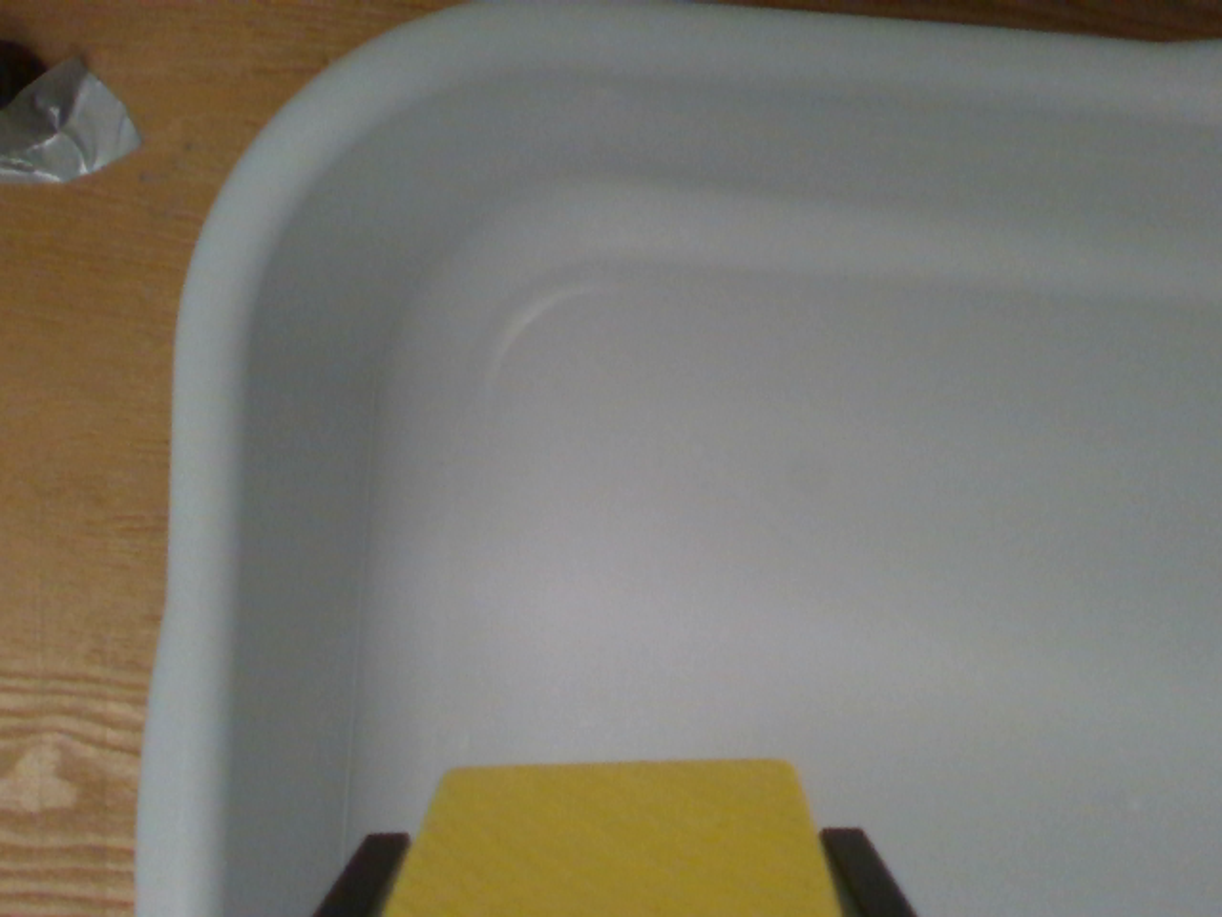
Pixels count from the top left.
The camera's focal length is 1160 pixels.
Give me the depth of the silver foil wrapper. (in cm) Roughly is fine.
Around 39 cm
